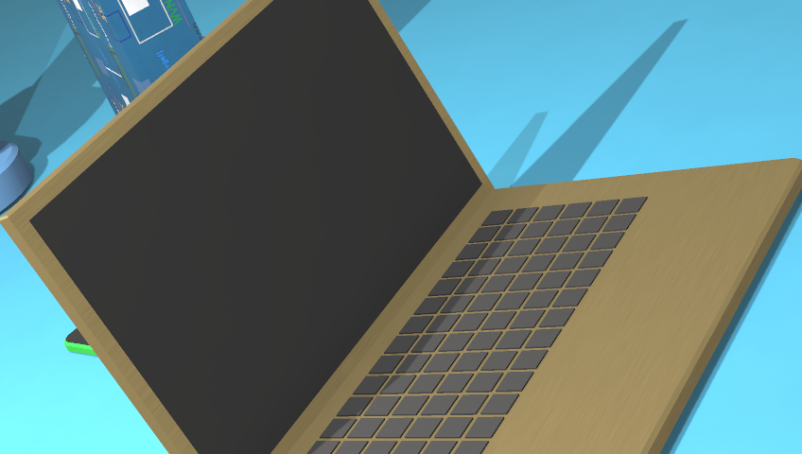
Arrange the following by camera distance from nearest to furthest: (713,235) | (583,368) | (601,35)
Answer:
(583,368) < (713,235) < (601,35)

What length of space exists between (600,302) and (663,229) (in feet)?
0.235

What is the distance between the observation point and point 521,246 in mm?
1010

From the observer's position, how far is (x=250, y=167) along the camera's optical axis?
3.076ft

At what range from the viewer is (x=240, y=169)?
0.932m

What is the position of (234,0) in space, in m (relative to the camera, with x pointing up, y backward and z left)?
(0.240, -1.776, 0.177)

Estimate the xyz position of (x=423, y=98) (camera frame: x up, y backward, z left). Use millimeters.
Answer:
(81, -1065, -14)

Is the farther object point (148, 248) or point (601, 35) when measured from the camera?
point (601, 35)

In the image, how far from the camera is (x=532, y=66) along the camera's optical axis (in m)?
1.287

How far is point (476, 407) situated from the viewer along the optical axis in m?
0.874

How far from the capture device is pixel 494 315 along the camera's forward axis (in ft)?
3.118

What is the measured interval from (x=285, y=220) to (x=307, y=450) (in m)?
0.133

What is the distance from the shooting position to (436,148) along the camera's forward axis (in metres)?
1.063

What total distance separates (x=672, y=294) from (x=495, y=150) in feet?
1.006

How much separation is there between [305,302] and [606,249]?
0.581 ft

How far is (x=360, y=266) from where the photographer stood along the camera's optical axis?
0.986m

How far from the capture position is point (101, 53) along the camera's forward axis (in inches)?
52.81

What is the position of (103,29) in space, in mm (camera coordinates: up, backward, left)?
(151, -1281, 228)

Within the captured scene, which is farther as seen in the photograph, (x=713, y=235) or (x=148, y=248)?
(x=713, y=235)

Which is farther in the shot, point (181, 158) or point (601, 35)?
point (601, 35)

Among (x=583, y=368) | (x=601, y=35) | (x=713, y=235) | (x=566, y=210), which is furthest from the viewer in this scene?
(x=601, y=35)

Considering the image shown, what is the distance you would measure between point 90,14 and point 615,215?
49.8 centimetres

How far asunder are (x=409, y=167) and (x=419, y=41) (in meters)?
0.418
